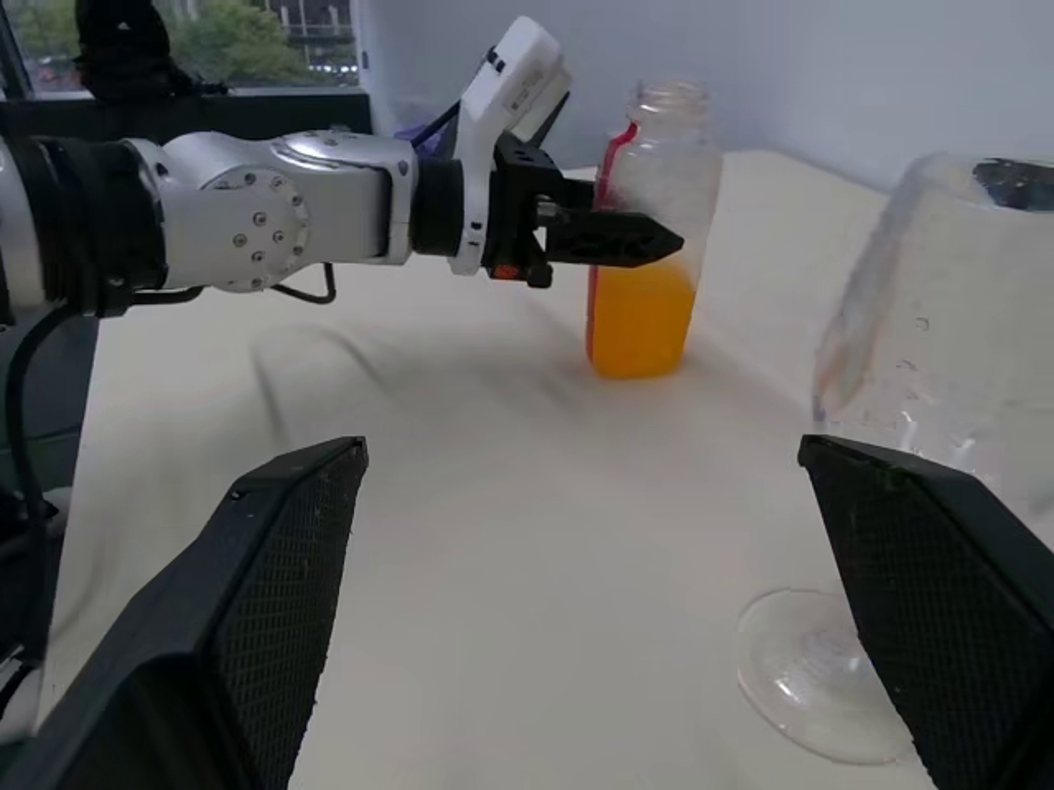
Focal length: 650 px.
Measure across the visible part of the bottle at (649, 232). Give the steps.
Physical size ~ 16.3 cm
Opposite edges: (625, 378), (675, 81)
Size in pixels = sqrt((675 - 625)**2 + (378 - 81)**2) = 301 px
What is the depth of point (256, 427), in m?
0.340
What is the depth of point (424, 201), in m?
0.311
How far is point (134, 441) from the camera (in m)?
0.330
